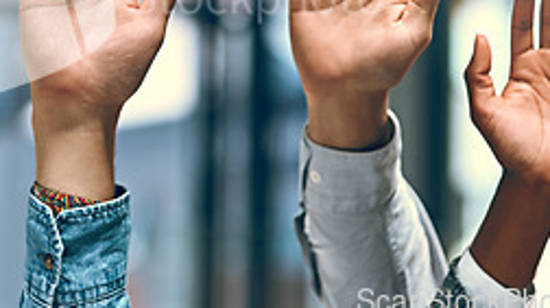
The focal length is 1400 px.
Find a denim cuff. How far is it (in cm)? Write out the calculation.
Pixel: (77, 252)
Edge pixels: (33, 302), (129, 197)
Size in pixels = √((129 − 33)² + (302 − 197)²) = 142 px
Real size ≈ 9.4 cm
Distance = focal length × real size ÷ size in pixels = 1400 × 9.4 ÷ 142 = 92.7 cm
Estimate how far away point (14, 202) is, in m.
1.23
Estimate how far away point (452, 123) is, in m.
1.21
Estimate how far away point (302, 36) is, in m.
0.99
